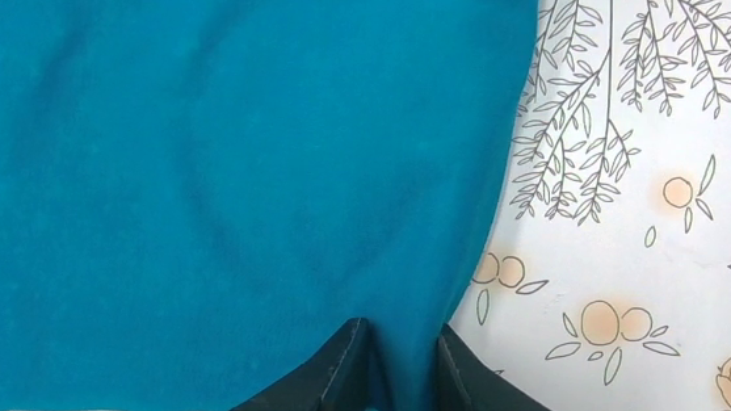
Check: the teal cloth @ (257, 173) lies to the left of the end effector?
yep
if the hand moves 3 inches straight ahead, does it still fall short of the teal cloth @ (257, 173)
nope
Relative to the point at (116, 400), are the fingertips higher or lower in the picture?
higher
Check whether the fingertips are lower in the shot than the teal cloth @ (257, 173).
yep
